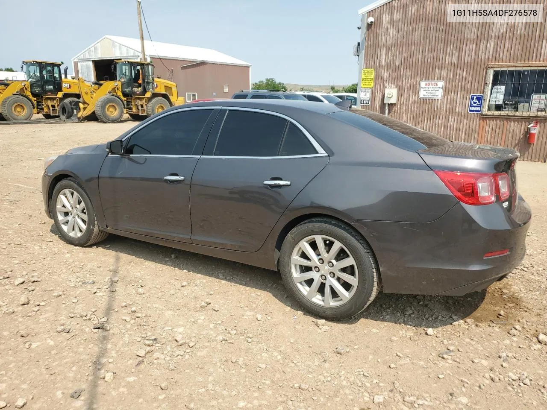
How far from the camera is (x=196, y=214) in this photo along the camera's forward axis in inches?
144

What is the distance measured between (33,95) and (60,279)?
20.7 meters

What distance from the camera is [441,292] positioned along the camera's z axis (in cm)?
288

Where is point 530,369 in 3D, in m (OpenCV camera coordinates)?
(1.60, 1.03, 2.63)

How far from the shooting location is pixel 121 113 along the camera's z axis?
67.4 feet

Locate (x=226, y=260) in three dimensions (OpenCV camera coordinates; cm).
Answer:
(-49, 57, 435)

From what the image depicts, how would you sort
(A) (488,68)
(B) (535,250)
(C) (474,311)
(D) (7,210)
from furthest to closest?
(A) (488,68), (D) (7,210), (B) (535,250), (C) (474,311)

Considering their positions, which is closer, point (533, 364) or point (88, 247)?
point (533, 364)

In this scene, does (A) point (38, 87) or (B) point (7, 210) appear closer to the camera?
(B) point (7, 210)

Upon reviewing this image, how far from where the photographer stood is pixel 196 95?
36.1 m

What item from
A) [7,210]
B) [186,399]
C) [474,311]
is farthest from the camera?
[7,210]

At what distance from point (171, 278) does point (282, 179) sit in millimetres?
1520

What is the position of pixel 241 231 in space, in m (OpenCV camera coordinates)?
(-0.26, 0.22, 3.48)

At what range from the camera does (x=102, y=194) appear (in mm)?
4246

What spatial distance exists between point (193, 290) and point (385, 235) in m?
1.77

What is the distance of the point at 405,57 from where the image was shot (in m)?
12.2

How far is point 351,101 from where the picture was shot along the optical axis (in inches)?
152

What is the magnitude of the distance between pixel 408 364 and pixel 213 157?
221 cm

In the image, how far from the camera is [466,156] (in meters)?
2.81

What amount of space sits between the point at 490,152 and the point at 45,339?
3408 mm

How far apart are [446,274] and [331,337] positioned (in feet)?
2.98

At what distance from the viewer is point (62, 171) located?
4.51 m

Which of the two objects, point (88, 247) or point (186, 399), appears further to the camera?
point (88, 247)
